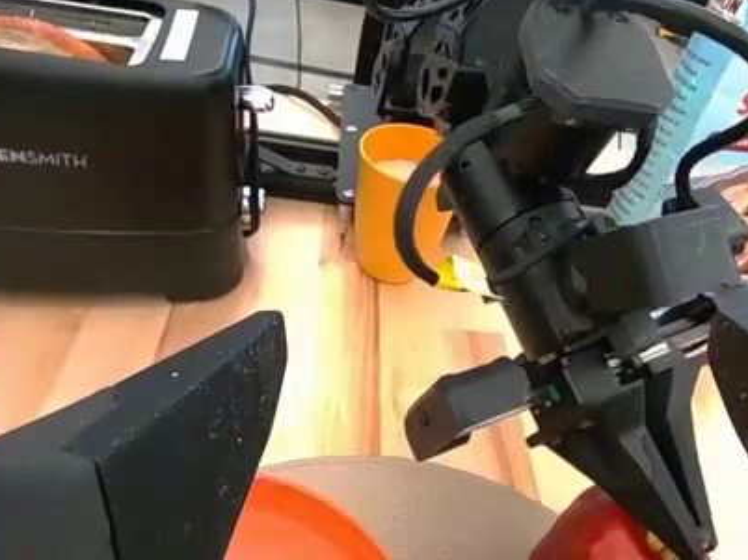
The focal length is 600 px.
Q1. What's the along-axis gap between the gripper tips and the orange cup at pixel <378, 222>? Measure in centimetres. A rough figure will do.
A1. Approximately 30 centimetres

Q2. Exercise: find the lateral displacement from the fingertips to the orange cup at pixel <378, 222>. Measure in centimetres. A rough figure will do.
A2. Left by 6 centimetres

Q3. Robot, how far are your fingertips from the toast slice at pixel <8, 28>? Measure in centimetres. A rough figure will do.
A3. Approximately 33 centimetres

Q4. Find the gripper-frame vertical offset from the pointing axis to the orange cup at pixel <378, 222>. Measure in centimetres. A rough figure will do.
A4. Down by 9 centimetres

